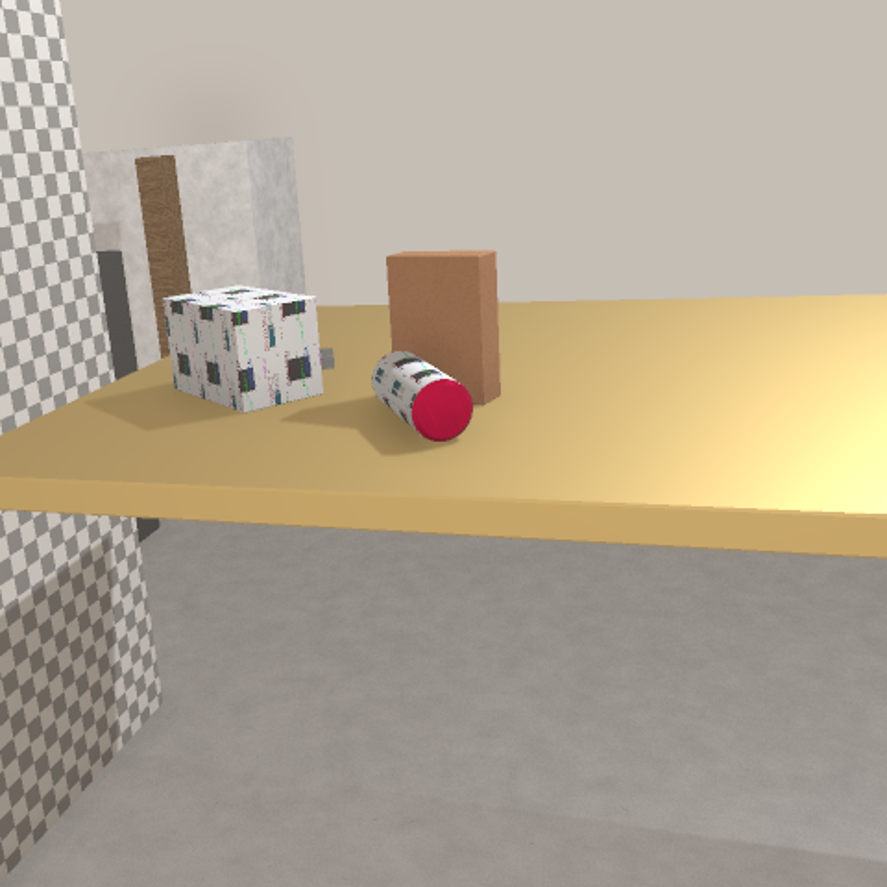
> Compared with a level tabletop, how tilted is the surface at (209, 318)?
About 89 degrees.
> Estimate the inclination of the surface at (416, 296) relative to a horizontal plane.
About 90 degrees.
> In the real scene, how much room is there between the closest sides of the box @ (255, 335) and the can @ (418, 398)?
About 8.7 cm.
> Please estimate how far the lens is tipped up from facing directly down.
About 73 degrees.
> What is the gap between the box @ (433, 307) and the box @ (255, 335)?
About 8.0 cm.
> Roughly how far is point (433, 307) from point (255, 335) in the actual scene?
About 17.0 cm.
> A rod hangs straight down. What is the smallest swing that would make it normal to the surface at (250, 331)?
About 90 degrees.
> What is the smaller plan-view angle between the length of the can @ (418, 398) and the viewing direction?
About 18 degrees.
